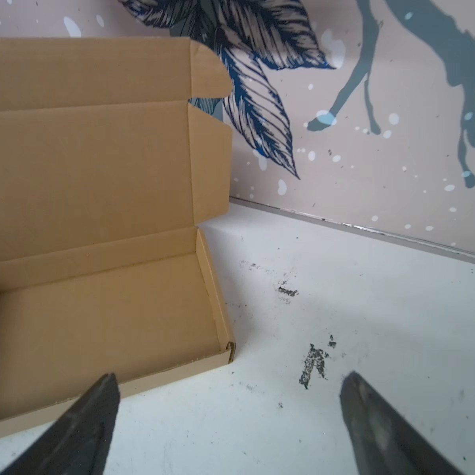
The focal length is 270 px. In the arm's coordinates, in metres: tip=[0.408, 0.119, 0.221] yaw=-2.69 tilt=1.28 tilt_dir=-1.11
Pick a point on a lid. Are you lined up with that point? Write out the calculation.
Lid: at (107, 164)
Where the gripper would land if it went straight down: below the image
Offset right in the image ≈ -0.123 m
Offset up in the image ≈ 0.209 m
Image right, in the arm's axes = (cos(yaw), sin(yaw)) = (cos(-2.69), sin(-2.69)) = (-0.900, -0.436)
Image up, in the arm's axes = (-sin(yaw), cos(yaw)) = (0.436, -0.900)
Move = offset right × image right + offset up × image up = -0.123 × (-0.900, -0.436) + 0.209 × (0.436, -0.900) = (0.202, -0.134) m
New position = tip + move = (0.408, 0.119) + (0.202, -0.134) = (0.610, -0.015) m
Length of the move = √(0.202² + (-0.134)²) = 0.242 m
Lined up (within 0.02 m)? 0.242 ≥ 0.02, so no
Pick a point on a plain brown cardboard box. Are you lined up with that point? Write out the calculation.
Plain brown cardboard box: at (41, 164)
Where the gripper would land if it went straight down: below the image
Offset right in the image ≈ -0.179 m
Offset up in the image ≈ 0.193 m
Image right, in the arm's axes = (cos(yaw), sin(yaw)) = (cos(-2.69), sin(-2.69)) = (-0.900, -0.436)
Image up, in the arm's axes = (-sin(yaw), cos(yaw)) = (0.436, -0.900)
Move = offset right × image right + offset up × image up = -0.179 × (-0.900, -0.436) + 0.193 × (0.436, -0.900) = (0.245, -0.096) m
New position = tip + move = (0.408, 0.119) + (0.245, -0.096) = (0.653, 0.023) m
Length of the move = √(0.245² + (-0.096)²) = 0.263 m
Lined up (within 0.02 m)? 0.263 ≥ 0.02, so no
